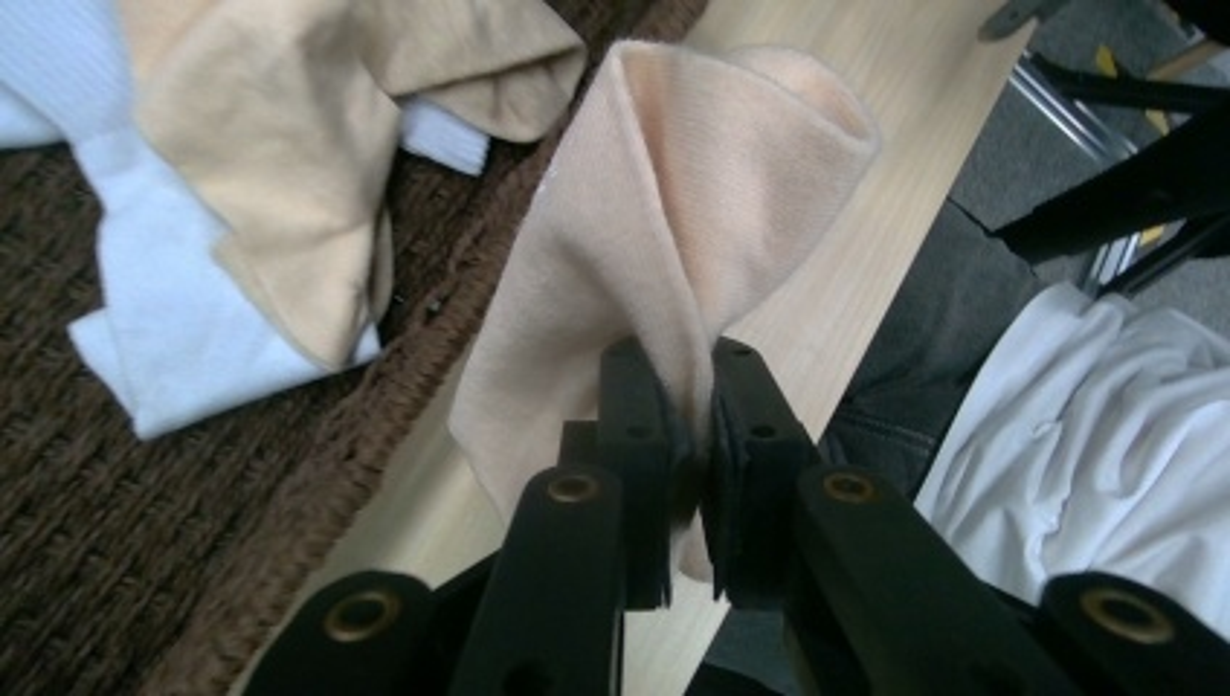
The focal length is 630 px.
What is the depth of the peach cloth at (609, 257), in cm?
9.4
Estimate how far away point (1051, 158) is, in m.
1.178
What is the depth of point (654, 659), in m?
0.274
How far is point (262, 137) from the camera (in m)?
0.199
